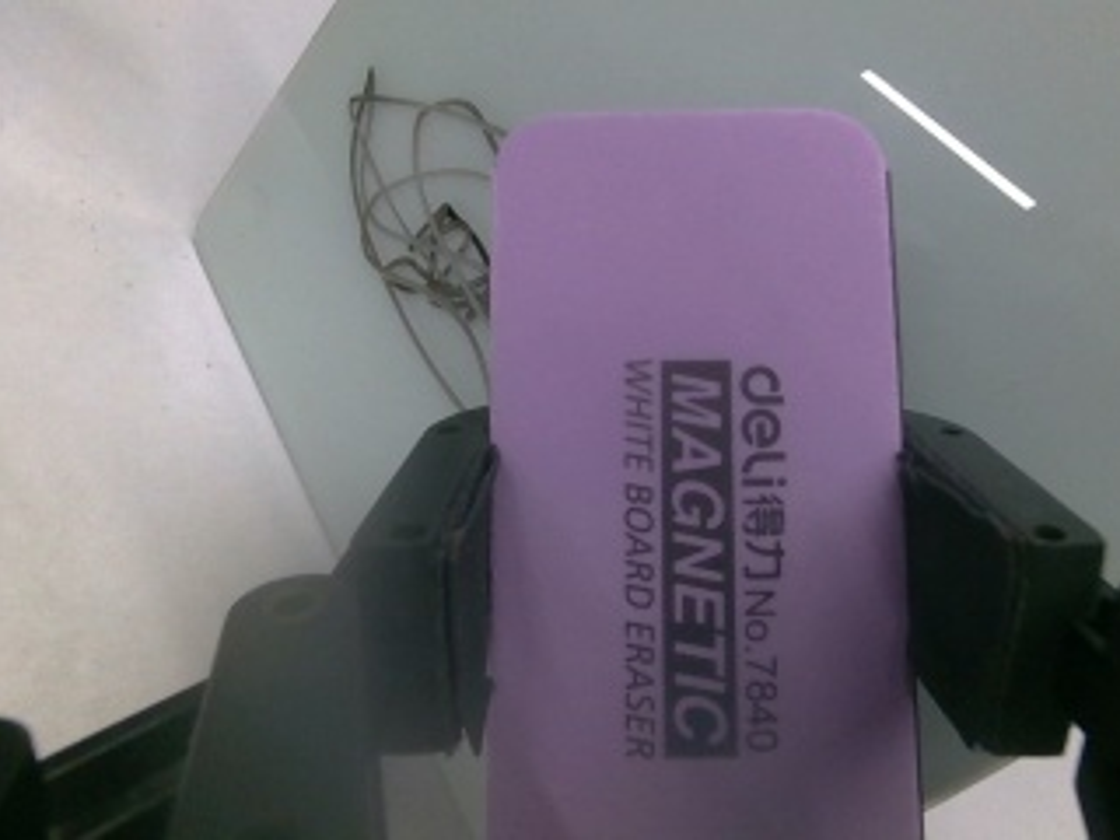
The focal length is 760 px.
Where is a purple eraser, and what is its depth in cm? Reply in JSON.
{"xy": [701, 715], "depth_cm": 8.4}
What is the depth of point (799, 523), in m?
0.085
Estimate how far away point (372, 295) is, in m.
0.174
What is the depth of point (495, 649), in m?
0.086
